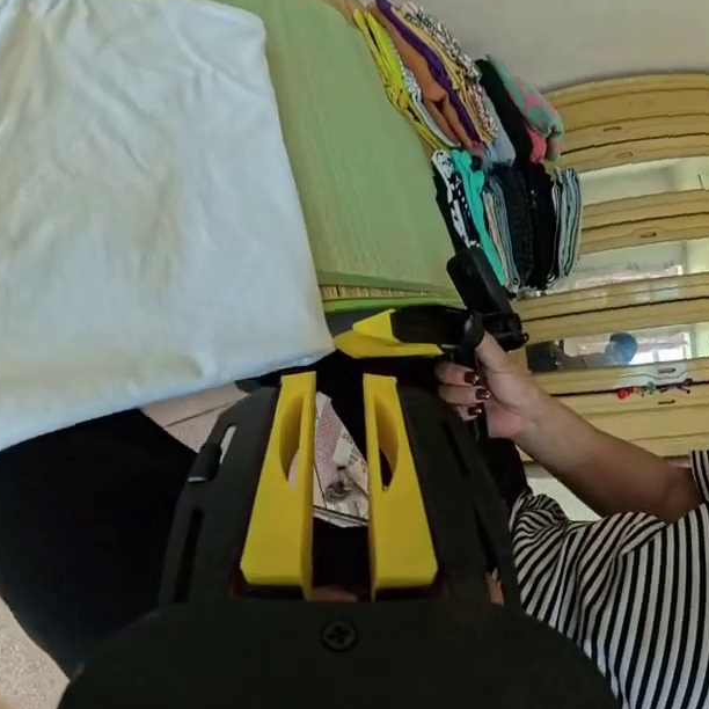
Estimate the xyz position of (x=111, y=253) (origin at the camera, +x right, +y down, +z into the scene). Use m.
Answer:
(-0.156, -0.070, 0.172)

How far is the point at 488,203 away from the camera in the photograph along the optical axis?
3.717 feet

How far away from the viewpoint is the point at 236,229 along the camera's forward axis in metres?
0.262

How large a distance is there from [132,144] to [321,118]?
31.3cm

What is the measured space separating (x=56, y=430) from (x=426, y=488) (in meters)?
0.192

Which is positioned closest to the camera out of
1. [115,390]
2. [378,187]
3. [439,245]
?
[115,390]

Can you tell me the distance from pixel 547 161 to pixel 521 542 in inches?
61.31

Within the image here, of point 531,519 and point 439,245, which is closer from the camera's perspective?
point 531,519

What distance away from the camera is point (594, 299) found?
1.472 metres

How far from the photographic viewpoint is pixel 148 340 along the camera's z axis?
0.183 meters

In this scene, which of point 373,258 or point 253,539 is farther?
point 373,258

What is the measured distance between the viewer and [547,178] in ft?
3.596

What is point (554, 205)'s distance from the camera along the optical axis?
1085 millimetres

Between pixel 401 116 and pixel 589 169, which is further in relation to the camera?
pixel 589 169

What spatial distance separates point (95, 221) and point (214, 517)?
211 millimetres

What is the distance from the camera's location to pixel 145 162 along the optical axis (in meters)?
0.200

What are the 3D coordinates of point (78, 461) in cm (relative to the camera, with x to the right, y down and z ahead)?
(-15.5, 5.6, 13.5)

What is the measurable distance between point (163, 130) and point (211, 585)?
0.324 meters

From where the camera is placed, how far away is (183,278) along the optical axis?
0.704 feet

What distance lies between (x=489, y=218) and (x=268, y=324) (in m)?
1.151

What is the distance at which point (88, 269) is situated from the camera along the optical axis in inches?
6.17

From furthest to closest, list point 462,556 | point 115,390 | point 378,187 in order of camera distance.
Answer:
point 378,187
point 115,390
point 462,556

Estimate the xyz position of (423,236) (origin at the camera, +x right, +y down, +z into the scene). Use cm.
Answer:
(14.1, -24.1, 63.9)
